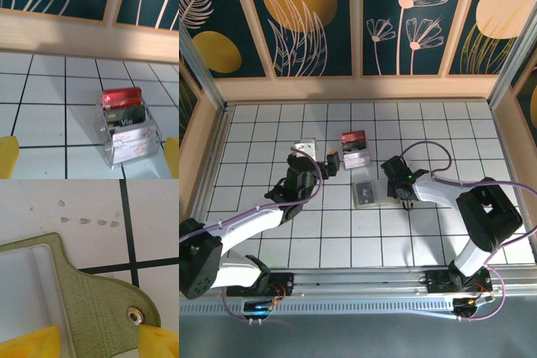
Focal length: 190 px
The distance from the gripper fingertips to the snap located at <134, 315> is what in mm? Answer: 25 millimetres in a straight line.
